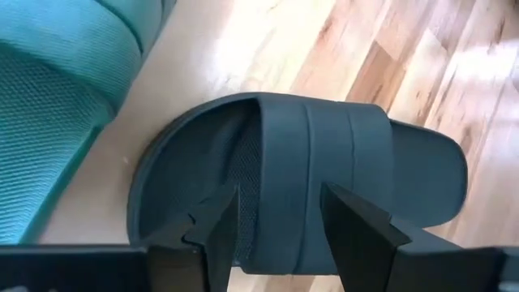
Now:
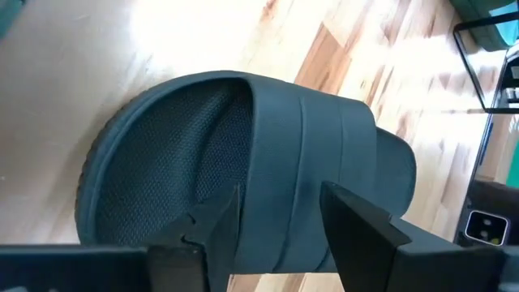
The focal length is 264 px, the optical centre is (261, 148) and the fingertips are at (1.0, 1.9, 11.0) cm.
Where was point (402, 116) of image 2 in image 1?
[466, 125]
